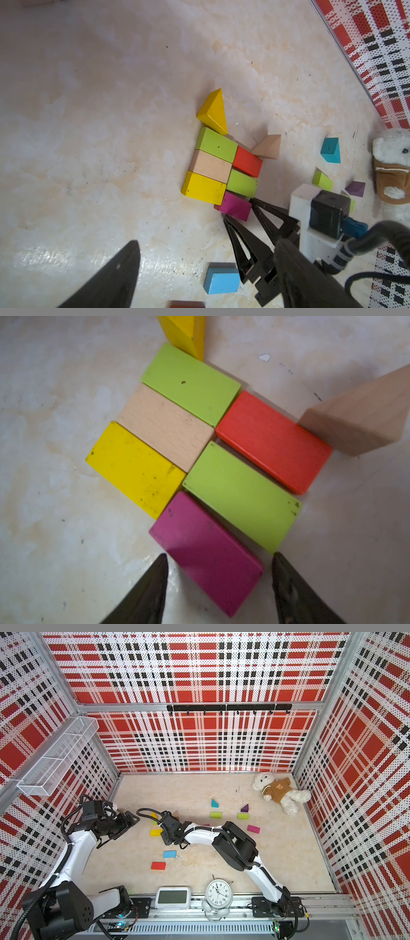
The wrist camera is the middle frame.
The estimated distance from the wood wedge at (x=364, y=411) to the surface at (x=29, y=528) is 21.5 centimeters.
The distance from the camera to the yellow wedge at (x=183, y=332) comes out to 9.9 centimeters.
The surface at (x=225, y=542) sits 9.3 centimeters from the camera.
The distance from the camera to the wood wedge at (x=364, y=411) comes out to 7.3 centimeters.
The distance from the camera to the surface at (x=359, y=421) comes out to 7.3 centimeters.
The distance separating the surface at (x=225, y=542) and the yellow wedge at (x=183, y=332) is roughly 11.3 centimeters.
In the real scene, the surface at (x=359, y=421) and the surface at (x=300, y=498) are separated by 4.7 centimeters, point to point.
